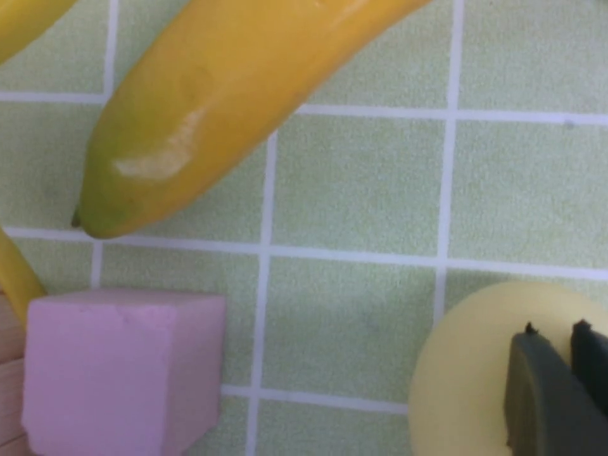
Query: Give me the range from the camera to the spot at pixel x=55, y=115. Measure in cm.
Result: 17.8
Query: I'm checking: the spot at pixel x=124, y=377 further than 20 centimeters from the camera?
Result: no
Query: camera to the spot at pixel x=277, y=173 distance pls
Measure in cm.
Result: 16.7
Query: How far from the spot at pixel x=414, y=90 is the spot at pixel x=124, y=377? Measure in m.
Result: 0.106
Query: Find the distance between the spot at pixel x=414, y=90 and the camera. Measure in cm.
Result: 16.0
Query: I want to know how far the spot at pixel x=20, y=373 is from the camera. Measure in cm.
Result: 14.6
